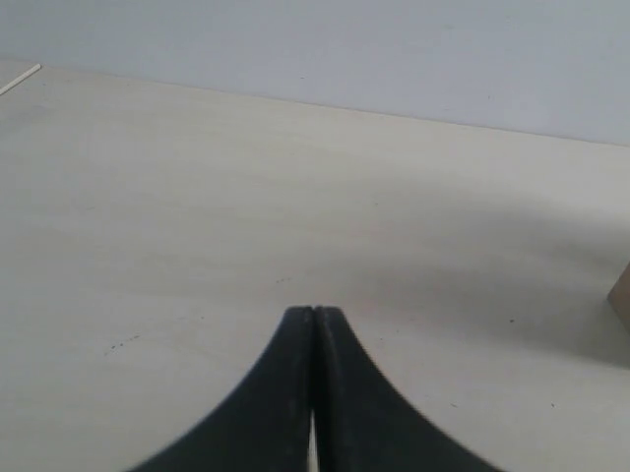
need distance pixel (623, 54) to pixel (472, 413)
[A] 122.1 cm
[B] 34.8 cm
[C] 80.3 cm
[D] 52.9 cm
D
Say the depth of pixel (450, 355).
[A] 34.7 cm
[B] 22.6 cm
A
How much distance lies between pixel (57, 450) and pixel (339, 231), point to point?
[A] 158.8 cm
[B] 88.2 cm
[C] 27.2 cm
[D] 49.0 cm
C
